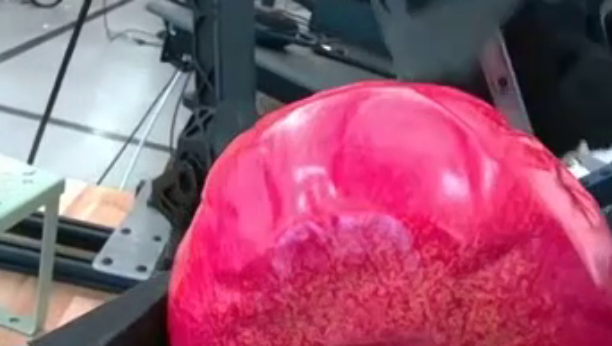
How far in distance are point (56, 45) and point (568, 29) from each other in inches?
148.81

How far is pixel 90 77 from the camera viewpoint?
324.7 cm

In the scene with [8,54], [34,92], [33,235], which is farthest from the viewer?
[8,54]

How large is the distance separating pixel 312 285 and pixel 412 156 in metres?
0.021

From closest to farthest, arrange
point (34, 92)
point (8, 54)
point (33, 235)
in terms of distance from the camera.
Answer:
point (33, 235)
point (34, 92)
point (8, 54)

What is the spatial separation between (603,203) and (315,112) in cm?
46.4

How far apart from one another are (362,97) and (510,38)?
130 mm

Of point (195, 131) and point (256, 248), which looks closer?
point (256, 248)

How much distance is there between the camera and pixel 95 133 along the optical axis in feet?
8.831

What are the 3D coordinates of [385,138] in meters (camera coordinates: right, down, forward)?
(0.011, -0.004, 0.077)

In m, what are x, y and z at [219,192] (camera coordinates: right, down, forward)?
(-0.013, 0.003, 0.087)

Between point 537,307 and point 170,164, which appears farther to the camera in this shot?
point 170,164

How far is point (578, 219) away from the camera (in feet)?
0.258

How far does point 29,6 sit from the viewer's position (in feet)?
13.358

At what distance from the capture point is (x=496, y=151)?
3.04 inches

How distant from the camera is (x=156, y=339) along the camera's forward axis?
0.298 ft

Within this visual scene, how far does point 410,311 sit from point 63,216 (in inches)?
21.83

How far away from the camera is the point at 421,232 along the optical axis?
72 millimetres

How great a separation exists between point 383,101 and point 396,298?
0.027 meters

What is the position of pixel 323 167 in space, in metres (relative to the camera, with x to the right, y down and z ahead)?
(0.002, -0.001, 0.078)

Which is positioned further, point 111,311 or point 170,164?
point 170,164

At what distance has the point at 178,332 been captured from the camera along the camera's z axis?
0.286 ft

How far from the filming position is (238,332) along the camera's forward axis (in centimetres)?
8.0
